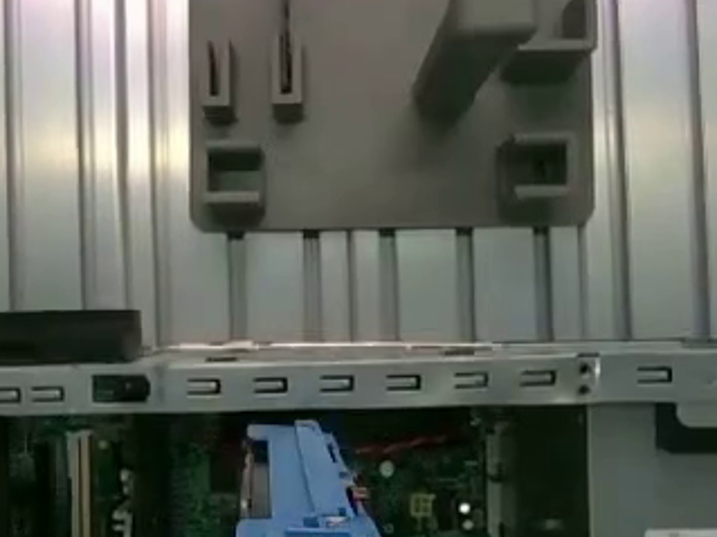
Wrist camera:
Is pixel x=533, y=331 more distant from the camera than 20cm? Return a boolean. true
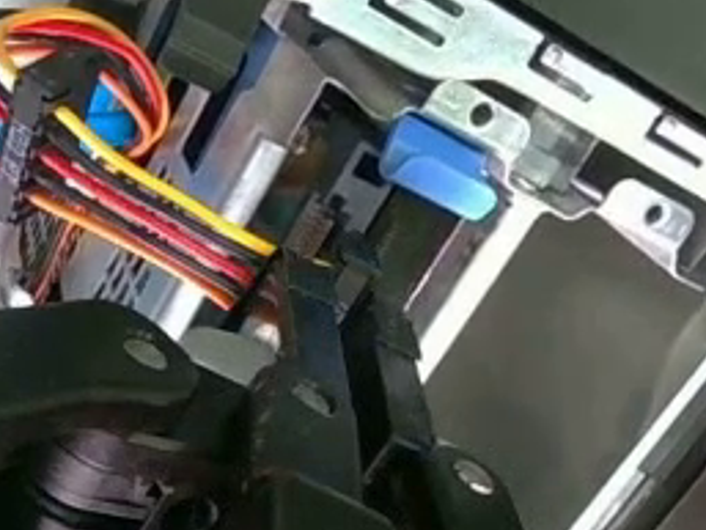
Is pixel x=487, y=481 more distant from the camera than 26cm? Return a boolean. false
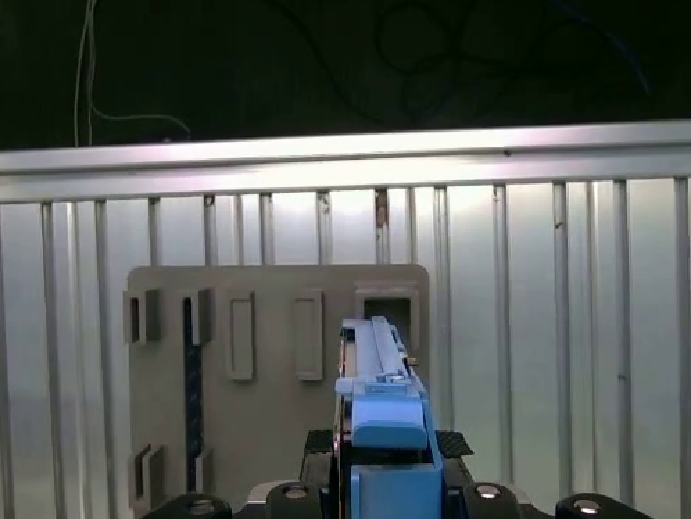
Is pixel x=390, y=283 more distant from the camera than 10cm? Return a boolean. true
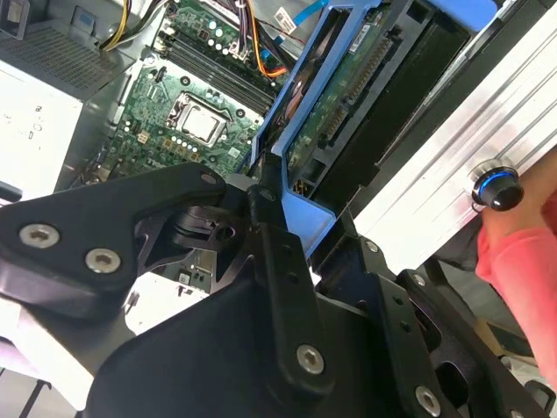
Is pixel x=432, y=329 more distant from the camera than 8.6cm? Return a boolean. true
